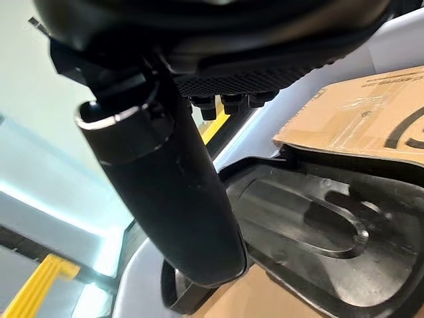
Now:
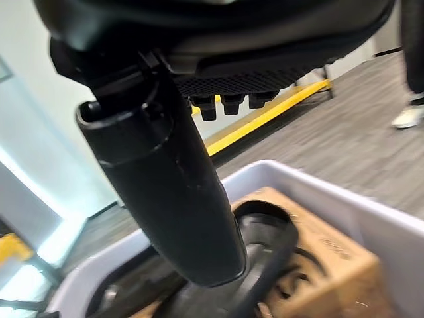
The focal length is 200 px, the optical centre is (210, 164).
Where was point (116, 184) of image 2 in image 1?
on the gripper
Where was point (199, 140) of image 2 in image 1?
on the gripper
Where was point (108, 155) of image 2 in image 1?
on the gripper
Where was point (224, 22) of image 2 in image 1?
on the gripper
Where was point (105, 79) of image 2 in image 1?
on the gripper
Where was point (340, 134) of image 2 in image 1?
hidden
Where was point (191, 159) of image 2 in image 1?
on the gripper
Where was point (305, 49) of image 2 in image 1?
on the gripper
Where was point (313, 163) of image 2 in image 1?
hidden
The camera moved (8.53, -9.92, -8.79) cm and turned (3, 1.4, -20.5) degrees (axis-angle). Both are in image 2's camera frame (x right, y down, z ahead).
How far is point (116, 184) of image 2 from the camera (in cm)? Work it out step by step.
In image 1: it moves with the camera, so can't triangulate
Depth ≈ 5.7 cm
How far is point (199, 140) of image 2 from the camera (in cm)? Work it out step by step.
In image 1: it moves with the camera, so can't triangulate
Depth ≈ 6.1 cm
